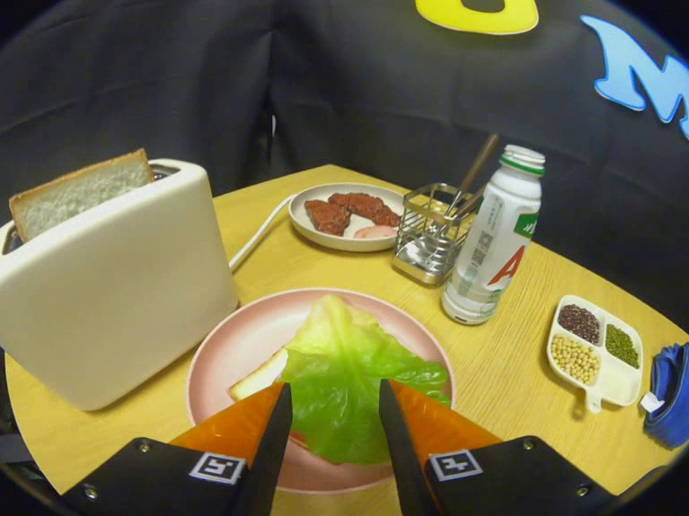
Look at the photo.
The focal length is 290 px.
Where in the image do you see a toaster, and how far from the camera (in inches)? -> 105,286, 6 in
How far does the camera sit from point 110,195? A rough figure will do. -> 6 in
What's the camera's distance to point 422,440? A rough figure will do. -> 3 in
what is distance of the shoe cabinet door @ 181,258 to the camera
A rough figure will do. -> I don't see the shoe cabinet door anywhere in the frame.
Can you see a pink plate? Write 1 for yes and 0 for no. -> 1
